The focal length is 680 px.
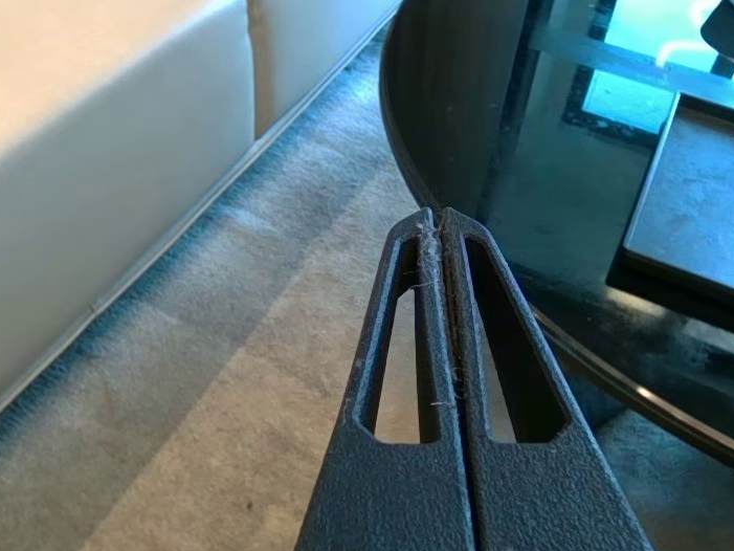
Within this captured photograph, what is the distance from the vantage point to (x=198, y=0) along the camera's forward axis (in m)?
0.820

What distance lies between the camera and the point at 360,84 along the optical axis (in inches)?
56.18

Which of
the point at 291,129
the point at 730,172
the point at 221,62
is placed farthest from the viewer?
the point at 291,129

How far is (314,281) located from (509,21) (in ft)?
1.639

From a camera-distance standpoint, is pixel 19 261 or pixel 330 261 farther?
pixel 330 261

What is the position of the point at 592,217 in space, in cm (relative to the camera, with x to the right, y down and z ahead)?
(18.0, -4.6, 54.4)

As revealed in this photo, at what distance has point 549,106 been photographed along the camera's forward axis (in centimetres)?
64.8

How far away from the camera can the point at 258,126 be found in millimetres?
1073

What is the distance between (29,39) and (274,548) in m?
0.616

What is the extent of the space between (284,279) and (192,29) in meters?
0.417

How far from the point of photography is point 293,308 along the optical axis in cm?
104.4

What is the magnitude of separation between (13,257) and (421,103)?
0.422 m

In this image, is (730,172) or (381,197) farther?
(381,197)

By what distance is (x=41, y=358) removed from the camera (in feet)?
2.564

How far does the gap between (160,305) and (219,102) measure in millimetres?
322

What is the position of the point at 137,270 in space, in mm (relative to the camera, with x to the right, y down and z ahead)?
(-299, -6, 893)

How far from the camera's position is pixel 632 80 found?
2.254 feet

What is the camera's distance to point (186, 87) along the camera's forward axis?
2.726 feet

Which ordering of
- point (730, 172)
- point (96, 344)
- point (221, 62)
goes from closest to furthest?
point (730, 172) → point (221, 62) → point (96, 344)

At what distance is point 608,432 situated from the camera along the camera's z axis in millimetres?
913

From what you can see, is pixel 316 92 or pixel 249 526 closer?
pixel 249 526

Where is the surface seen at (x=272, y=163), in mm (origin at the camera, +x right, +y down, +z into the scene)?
(-175, -206, 1267)

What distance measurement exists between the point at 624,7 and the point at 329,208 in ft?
1.891
